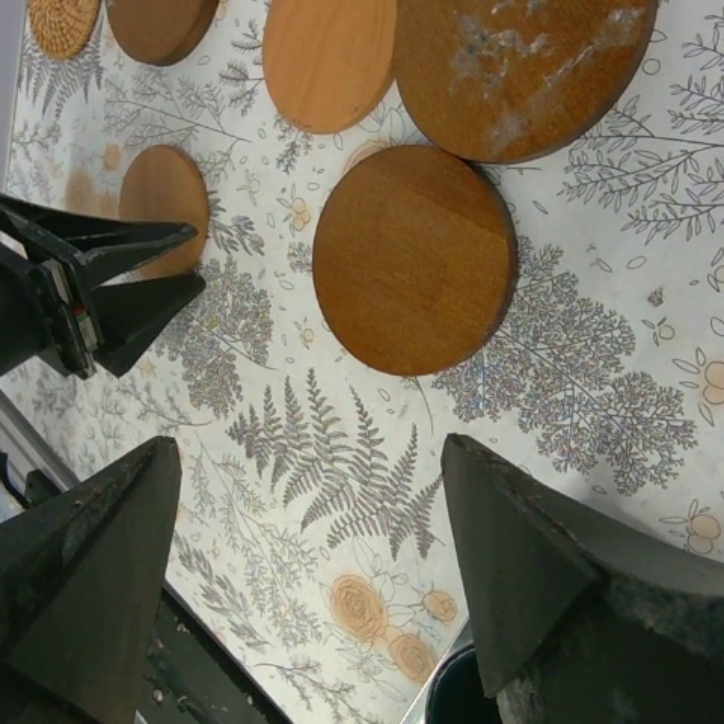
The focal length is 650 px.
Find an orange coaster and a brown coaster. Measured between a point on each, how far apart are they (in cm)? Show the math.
Orange coaster: pixel (328, 36), depth ≈ 32.5 cm
Brown coaster: pixel (417, 245), depth ≈ 30.5 cm
Difference in the image plane ≈ 11.6 cm
Depth difference = 32.5 - 30.5 = 2.0 cm
Straight-line distance = √(difference in the image plane² + depth difference²) = √(11.6² + 2.0²) = 11.8 cm
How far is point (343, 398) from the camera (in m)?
0.36
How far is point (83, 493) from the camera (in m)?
0.10
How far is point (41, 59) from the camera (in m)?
0.52
